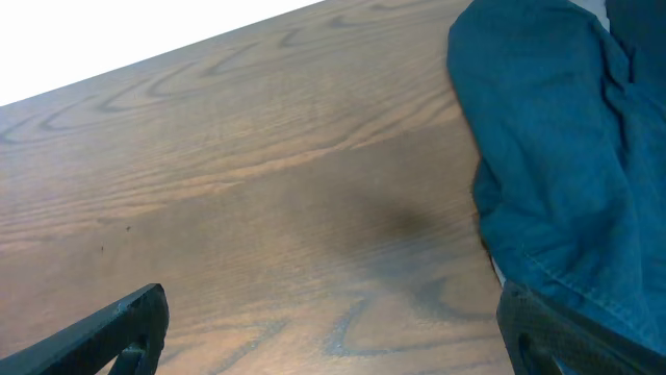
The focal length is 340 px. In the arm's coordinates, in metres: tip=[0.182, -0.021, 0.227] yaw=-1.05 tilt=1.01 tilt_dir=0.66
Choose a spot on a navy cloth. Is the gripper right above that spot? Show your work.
Navy cloth: pixel (560, 82)
Going straight down, the gripper lands at: (389, 372)
Gap right in the image ≈ 0.203 m
Gap up in the image ≈ 0.260 m
Image right, in the arm's axes = (cos(yaw), sin(yaw)) = (cos(-1.05), sin(-1.05)) = (0.498, -0.867)
Image up, in the arm's axes = (-sin(yaw), cos(yaw)) = (0.867, 0.498)
Move = gap right * image right + gap up * image up = 0.203 * (0.498, -0.867) + 0.260 * (0.867, 0.498) = (0.327, -0.047) m
Target = tip + move = (0.182, -0.021) + (0.327, -0.047) = (0.509, -0.068) m
Distance to move = sqrt(0.327^2 + (-0.047)^2) = 0.330 m
Lined up (within 0.02 m)? 0.330 >= 0.02, so no
